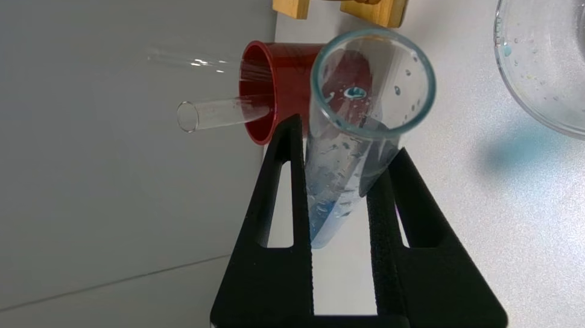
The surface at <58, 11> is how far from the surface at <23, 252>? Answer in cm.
About 30.1 cm.
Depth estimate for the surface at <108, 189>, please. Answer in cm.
Looks like 49.5 cm.
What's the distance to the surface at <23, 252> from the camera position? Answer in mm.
Roughly 487 mm from the viewpoint.
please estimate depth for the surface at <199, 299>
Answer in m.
Maybe 0.669 m.
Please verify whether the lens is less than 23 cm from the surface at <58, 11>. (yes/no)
no
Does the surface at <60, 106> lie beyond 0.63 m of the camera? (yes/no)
no
